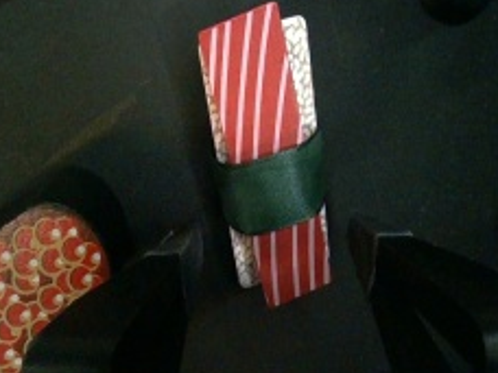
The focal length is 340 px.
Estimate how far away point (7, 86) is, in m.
0.117
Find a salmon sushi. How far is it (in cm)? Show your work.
Pixel: (269, 169)
Edge pixels: (215, 162), (321, 148)
Apparent size = √((321 - 215)² + (162 - 148)²) = 107 px
Physical size ≈ 3.6 cm
Depth = focal length · physical size / apparent size = 340 · 3.6 / 107 = 11.4 cm
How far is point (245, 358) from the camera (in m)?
0.164
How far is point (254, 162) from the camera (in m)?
0.109
